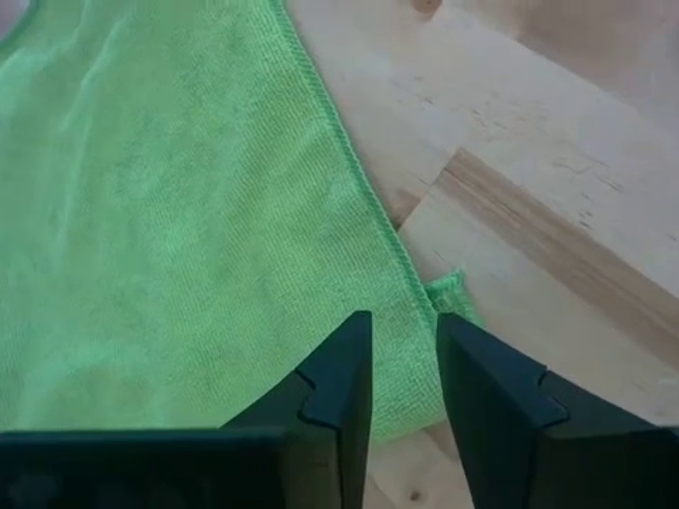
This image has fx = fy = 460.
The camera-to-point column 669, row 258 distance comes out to 14.6 cm.
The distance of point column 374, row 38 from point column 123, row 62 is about 15.5 cm.
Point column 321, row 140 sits 20.8 cm from the camera.
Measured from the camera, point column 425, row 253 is 18.5 cm away.
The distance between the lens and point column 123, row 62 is 26.9 cm.
